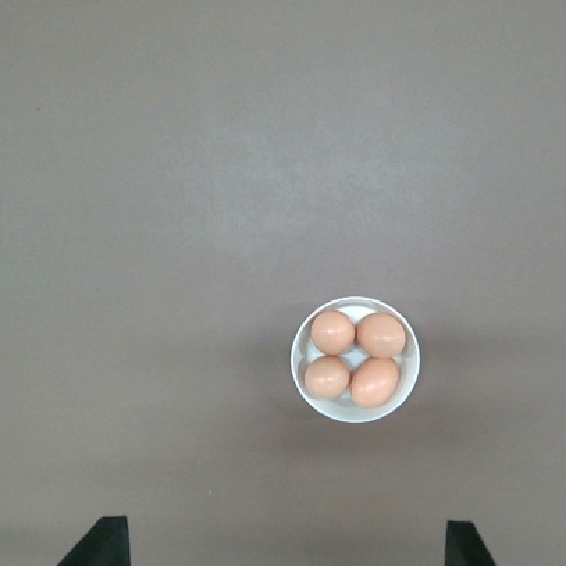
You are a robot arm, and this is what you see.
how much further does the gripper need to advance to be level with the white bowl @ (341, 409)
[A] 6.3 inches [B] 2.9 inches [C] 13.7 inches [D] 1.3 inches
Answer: [C] 13.7 inches
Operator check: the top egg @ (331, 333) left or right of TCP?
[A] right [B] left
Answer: [A] right
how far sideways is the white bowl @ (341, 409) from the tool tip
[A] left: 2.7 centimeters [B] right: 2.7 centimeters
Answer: [B] right: 2.7 centimeters
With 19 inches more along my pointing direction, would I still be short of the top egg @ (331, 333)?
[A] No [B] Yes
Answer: [A] No
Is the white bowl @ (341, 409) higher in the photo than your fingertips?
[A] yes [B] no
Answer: [A] yes
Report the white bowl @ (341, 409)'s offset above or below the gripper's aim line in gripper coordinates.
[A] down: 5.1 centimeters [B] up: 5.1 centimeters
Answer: [A] down: 5.1 centimeters
